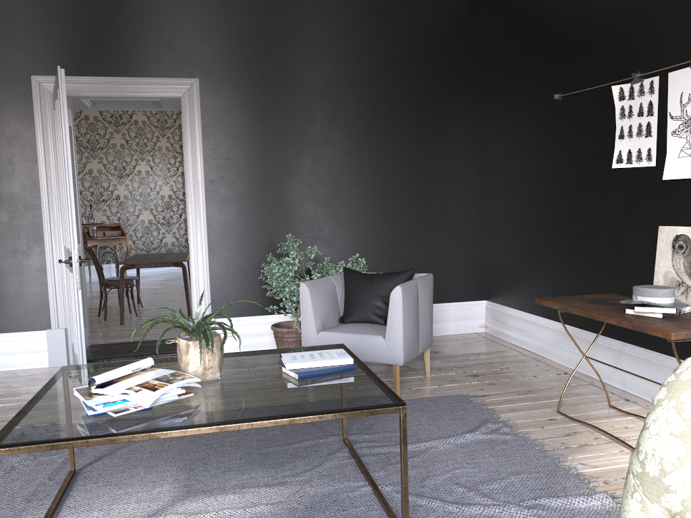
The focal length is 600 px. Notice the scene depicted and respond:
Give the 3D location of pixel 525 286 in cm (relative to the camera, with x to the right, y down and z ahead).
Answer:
(164, 14, 545)

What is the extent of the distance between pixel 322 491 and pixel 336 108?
3.92 metres

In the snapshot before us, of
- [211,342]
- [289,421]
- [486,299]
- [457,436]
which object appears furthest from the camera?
[486,299]

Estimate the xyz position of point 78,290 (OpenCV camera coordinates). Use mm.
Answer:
(-1961, 143, 4396)

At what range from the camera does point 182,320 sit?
2.64 metres

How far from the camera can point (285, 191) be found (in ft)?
18.6

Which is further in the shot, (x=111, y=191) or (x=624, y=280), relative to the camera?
(x=111, y=191)

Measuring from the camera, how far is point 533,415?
12.1ft

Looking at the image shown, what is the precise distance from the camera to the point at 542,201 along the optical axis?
5089 millimetres

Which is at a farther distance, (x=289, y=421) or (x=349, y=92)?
(x=349, y=92)

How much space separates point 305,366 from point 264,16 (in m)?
3.98

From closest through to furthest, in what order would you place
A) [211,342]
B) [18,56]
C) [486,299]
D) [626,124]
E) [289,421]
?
[289,421] < [211,342] < [626,124] < [18,56] < [486,299]

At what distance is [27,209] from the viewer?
5.20m

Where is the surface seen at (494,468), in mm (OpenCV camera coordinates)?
(735, 976, 2956)

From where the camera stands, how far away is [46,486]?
291 cm

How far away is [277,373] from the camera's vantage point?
2.73 meters

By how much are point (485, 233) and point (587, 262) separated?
5.64ft

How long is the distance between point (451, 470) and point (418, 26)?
4.43 metres

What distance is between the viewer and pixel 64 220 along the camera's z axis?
15.9ft

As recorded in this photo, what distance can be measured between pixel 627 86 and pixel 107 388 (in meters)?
3.68

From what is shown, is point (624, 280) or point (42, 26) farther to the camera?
point (42, 26)

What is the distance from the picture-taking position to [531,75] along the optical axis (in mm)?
5160

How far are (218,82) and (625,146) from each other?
3.48m
